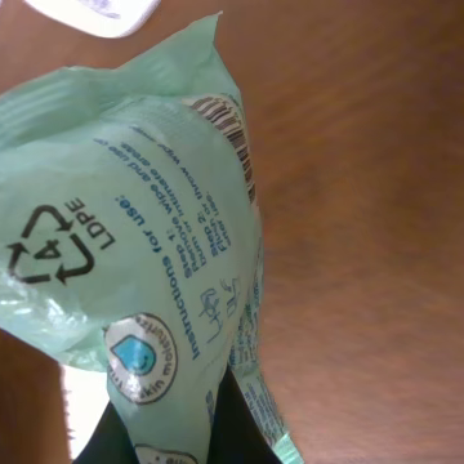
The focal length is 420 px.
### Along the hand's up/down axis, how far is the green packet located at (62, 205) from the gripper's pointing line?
up 47 mm

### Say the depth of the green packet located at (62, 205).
about 65 mm

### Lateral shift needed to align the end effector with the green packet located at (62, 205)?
left 18 mm

